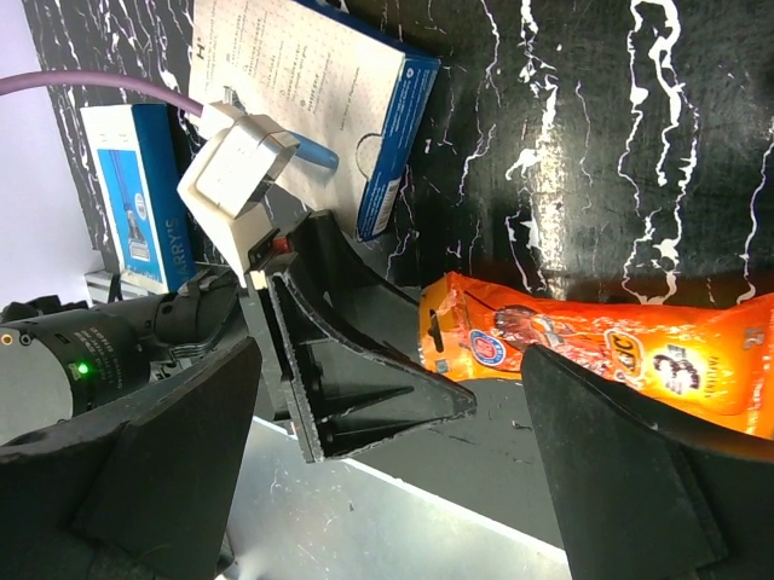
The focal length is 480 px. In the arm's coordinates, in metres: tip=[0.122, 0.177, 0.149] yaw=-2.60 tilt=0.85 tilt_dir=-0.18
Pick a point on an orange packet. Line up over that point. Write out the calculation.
Orange packet: pixel (697, 359)
Spot straight below the gripper: (561, 262)
Gap right in the picture: about 0.071 m
Gap up in the picture: about -0.024 m
Picture right, in the arm's axes = (cos(yaw), sin(yaw)) = (cos(-2.60), sin(-2.60)) = (-0.857, -0.516)
Picture up, in the arm's axes = (-sin(yaw), cos(yaw)) = (0.516, -0.857)
Move = gap right * picture right + gap up * picture up = 0.071 * (-0.857, -0.516) + (-0.024) * (0.516, -0.857) = (-0.073, -0.016) m
New position = tip + move = (0.122, 0.177) + (-0.073, -0.016) = (0.049, 0.161) m
Length of the move = sqrt((-0.073)^2 + (-0.016)^2) = 0.075 m
Already lined up (within 0.02 m)? 0.075 >= 0.02, so no
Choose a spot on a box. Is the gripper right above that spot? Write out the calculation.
Box: pixel (130, 139)
Spot straight below the gripper: (561, 262)
Gap right in the picture: about -0.395 m
Gap up in the picture: about 0.059 m
Picture right, in the arm's axes = (cos(yaw), sin(yaw)) = (cos(-2.60), sin(-2.60)) = (-0.857, -0.516)
Picture up, in the arm's axes = (-sin(yaw), cos(yaw)) = (0.516, -0.857)
Move = gap right * picture right + gap up * picture up = -0.395 * (-0.857, -0.516) + 0.059 * (0.516, -0.857) = (0.369, 0.153) m
New position = tip + move = (0.122, 0.177) + (0.369, 0.153) = (0.491, 0.330) m
Length of the move = sqrt(0.369^2 + 0.153^2) = 0.399 m
Lined up (within 0.02 m)? 0.399 >= 0.02, so no
